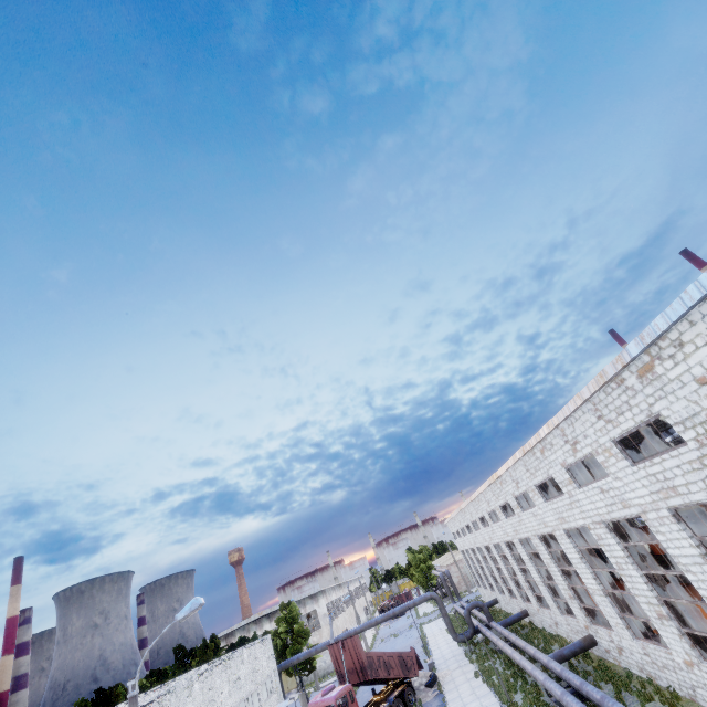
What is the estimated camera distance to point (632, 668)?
1816 cm

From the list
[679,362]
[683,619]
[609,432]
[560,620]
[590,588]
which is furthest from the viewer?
[560,620]

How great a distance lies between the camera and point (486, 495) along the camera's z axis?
1205 inches

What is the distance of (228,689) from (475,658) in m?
19.4

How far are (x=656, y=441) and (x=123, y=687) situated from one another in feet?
217

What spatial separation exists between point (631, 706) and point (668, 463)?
44.2ft

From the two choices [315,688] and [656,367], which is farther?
[315,688]

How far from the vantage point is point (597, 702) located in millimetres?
15070

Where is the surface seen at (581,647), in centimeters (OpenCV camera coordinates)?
(1344, 1735, 2083)

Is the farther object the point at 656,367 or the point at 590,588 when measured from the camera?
the point at 590,588

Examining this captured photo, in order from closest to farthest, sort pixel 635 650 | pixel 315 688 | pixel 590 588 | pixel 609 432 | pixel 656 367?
1. pixel 656 367
2. pixel 609 432
3. pixel 635 650
4. pixel 590 588
5. pixel 315 688

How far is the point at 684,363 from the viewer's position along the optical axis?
939 centimetres

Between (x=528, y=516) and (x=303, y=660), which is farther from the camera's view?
(x=303, y=660)

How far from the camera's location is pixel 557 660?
67.9 ft

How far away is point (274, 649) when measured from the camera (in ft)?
125

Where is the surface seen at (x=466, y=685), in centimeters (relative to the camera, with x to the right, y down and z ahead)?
(829, 2430, 2588)

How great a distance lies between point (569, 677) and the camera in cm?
1762

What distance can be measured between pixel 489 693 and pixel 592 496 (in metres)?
17.6

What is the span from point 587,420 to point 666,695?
13.0 meters

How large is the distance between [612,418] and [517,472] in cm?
1115

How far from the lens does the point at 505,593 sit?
3762 centimetres

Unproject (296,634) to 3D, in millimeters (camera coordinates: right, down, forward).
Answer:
(-6221, 30744, 38656)

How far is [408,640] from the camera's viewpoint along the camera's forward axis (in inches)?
1930
